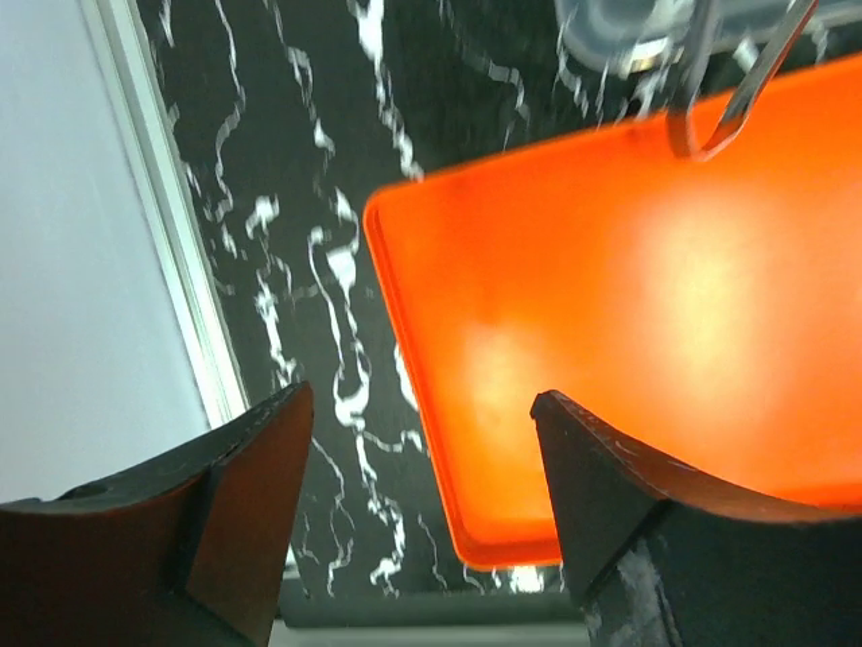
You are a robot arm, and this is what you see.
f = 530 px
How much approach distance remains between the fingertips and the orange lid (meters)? 0.084 m
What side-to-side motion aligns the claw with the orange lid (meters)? 0.112 m right
